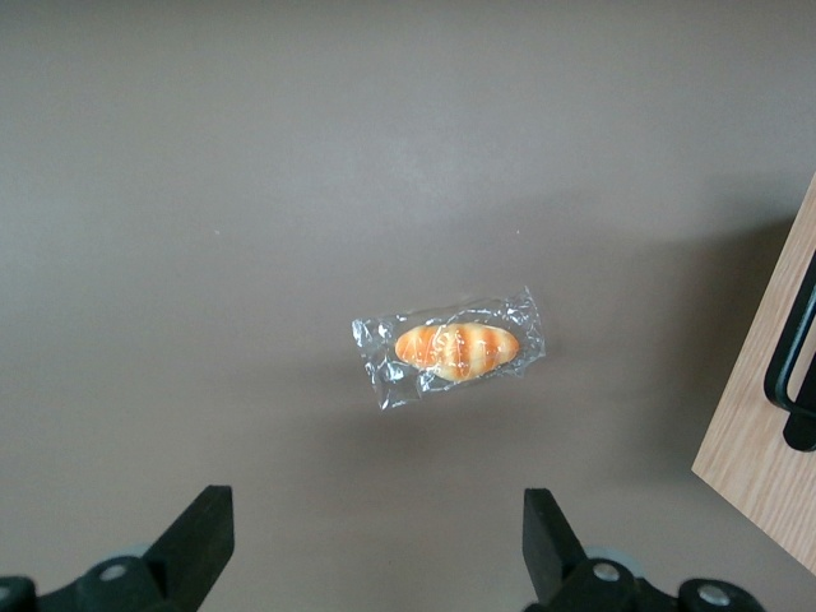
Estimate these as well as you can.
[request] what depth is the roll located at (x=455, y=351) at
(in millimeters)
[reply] It's 518 mm away.
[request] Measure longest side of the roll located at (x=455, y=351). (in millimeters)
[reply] Roughly 131 mm at its longest.
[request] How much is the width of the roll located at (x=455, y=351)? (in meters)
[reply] Looks like 0.061 m.
